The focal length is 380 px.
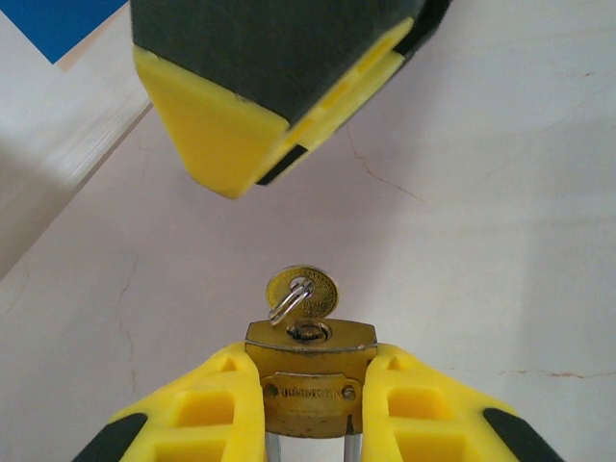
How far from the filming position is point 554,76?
1.041ft

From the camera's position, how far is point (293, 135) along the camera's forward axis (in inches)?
3.09

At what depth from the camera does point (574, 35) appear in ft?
1.11

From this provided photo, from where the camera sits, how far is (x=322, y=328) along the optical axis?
90 millimetres

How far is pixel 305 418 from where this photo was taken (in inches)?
3.20

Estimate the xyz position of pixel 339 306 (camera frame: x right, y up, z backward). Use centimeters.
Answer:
(2.1, -5.3, -26.2)

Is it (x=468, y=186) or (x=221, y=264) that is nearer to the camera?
(x=468, y=186)

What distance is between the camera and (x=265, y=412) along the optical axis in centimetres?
6.4

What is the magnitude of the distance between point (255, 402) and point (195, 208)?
355 millimetres

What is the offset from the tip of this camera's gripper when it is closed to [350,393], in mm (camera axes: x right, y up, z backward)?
(6, 5, 23)

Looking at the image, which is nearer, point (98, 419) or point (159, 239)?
point (98, 419)

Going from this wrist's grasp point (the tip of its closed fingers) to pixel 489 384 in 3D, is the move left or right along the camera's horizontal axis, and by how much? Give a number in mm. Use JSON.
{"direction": "right", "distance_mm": 94}

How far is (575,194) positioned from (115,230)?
44.1 cm

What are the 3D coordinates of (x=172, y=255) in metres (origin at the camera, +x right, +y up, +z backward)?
(-0.132, -0.024, -0.367)

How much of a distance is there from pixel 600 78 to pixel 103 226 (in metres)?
0.52

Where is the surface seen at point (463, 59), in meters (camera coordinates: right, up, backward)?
(0.157, 0.174, -0.381)

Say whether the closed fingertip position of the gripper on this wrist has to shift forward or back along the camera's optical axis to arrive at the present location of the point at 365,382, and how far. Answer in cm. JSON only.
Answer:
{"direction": "back", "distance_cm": 1.9}

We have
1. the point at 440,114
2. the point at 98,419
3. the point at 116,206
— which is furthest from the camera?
the point at 116,206

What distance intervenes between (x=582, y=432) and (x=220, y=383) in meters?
0.18

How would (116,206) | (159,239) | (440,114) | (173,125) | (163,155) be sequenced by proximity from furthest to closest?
(163,155)
(116,206)
(159,239)
(440,114)
(173,125)

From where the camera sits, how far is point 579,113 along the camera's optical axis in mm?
284

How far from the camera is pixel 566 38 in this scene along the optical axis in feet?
1.12

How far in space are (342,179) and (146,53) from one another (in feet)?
0.90

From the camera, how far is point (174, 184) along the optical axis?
17.63 inches

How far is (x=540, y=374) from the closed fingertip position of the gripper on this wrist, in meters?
0.16

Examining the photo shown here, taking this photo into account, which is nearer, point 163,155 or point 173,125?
point 173,125

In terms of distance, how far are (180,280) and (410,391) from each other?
0.30 m
